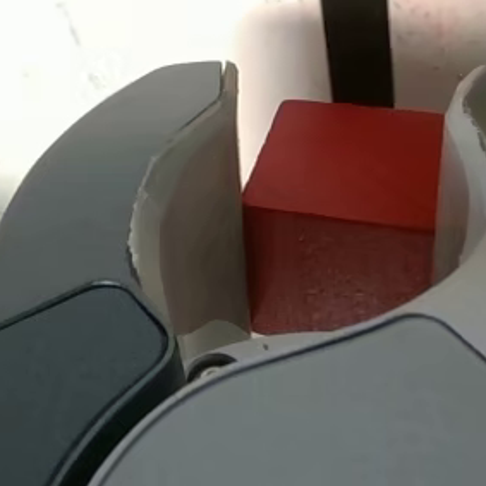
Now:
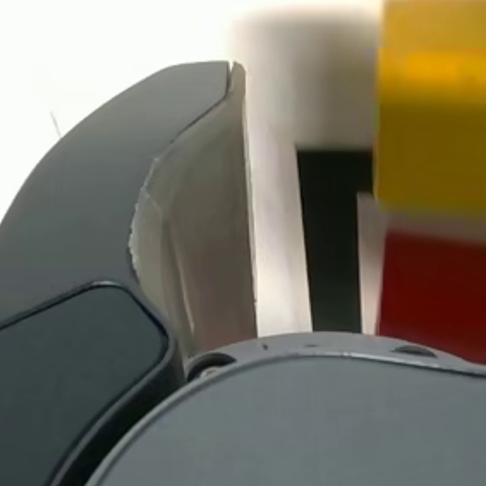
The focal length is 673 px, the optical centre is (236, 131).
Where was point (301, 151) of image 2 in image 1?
out of view
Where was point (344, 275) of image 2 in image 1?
[375, 83]
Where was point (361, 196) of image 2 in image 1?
out of view
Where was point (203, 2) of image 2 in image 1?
out of view
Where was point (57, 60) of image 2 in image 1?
out of view
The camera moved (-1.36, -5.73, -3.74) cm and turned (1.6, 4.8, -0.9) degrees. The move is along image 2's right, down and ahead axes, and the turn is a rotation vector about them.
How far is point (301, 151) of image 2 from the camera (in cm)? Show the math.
In image 1: out of view, so can't triangulate
Depth by eye ≈ 20.7 cm
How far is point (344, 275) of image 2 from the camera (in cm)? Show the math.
In image 1: (375, 83)
Lens distortion: small
Corrected for the turn = (375, 83) rotated by (-1.6, -4.8, 0.9) degrees = (317, 104)
Disparity in y = 104 − 275 = -171 px
Pixels from centre = 104 − 131 = -27 px
Depth = (focal length × move down − pixels from centre × move ahead) ÷ disparity = (673 × (-5.73) − (-27) × (-3.74)) ÷ (-171) = (-3856.29 − 100.98) ÷ (-171) = -3957.27 ÷ (-171) = 23.1 cm
